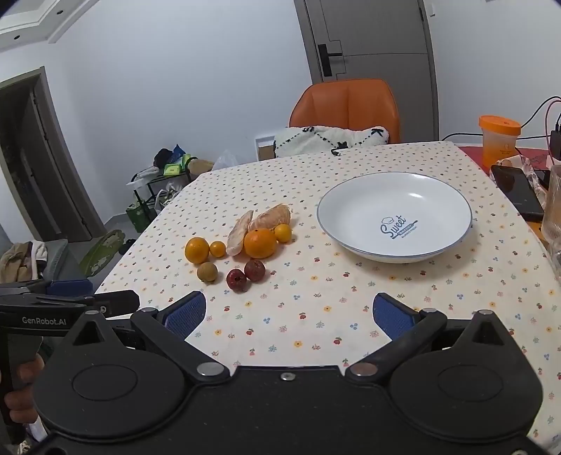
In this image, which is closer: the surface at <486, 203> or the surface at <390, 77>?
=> surface at <486, 203>
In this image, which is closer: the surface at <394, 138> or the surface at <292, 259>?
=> surface at <292, 259>
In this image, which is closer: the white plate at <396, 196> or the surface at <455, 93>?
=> white plate at <396, 196>
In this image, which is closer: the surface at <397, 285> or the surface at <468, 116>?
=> surface at <397, 285>
